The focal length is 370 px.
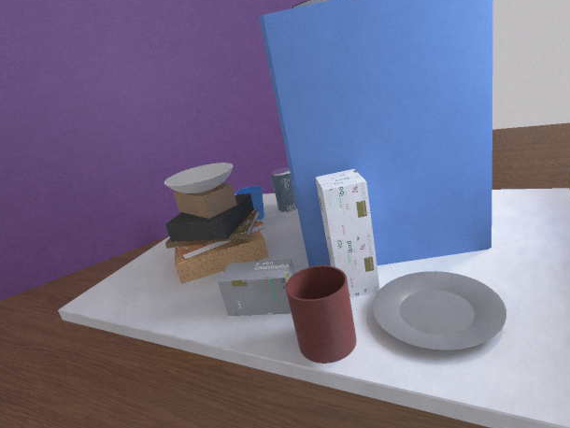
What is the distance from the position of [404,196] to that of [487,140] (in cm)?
16.9

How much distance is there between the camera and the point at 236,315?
2.254ft

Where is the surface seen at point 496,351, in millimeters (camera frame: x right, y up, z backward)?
(284, -185, -496)

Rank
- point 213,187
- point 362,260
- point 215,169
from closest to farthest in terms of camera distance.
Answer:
point 362,260 → point 213,187 → point 215,169

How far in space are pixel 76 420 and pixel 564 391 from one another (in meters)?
1.872

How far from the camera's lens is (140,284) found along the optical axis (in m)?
0.877

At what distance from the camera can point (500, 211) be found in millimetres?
854

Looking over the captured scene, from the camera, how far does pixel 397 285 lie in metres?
0.654

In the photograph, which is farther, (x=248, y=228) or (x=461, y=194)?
(x=248, y=228)

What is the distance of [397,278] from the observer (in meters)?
0.667

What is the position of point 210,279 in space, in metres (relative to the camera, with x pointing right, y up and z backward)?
(-0.166, -0.147, -0.831)

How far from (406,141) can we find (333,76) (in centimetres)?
17.2

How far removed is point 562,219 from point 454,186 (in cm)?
29.2

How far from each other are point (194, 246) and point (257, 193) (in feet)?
0.918

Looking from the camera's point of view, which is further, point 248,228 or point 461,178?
point 248,228

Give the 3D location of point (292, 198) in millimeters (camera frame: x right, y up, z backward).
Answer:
(21, 46, -1100)

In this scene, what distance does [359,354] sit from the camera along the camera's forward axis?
1.775 ft

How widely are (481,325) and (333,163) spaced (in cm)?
34.9

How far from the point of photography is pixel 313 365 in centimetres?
53.9

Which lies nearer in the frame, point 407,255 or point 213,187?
point 407,255

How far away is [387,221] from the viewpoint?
2.329 feet

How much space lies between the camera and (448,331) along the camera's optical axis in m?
0.542

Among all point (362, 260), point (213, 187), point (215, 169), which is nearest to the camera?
point (362, 260)
